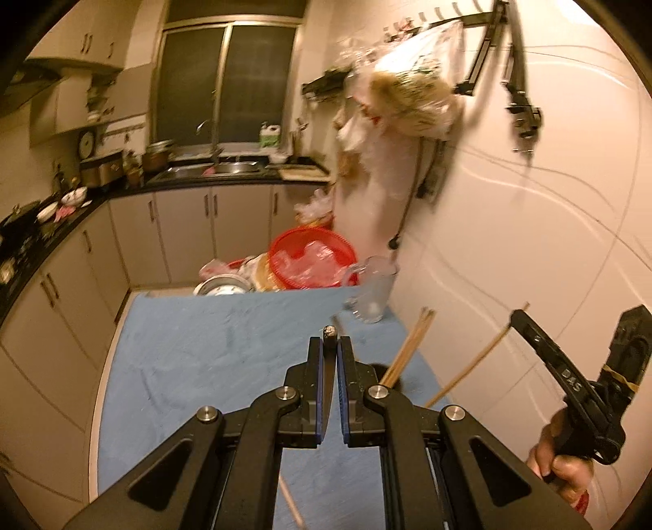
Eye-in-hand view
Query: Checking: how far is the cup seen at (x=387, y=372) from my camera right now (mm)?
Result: 383 millimetres.
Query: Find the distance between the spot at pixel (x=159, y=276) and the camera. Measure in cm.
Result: 149.0 centimetres.
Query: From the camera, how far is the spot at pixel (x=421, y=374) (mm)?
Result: 498 millimetres.
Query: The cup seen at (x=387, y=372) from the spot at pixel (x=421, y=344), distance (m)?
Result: 0.369 metres.
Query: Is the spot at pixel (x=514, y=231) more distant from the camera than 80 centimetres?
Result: No.
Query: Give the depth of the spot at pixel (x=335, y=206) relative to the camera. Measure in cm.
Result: 135.9 centimetres.
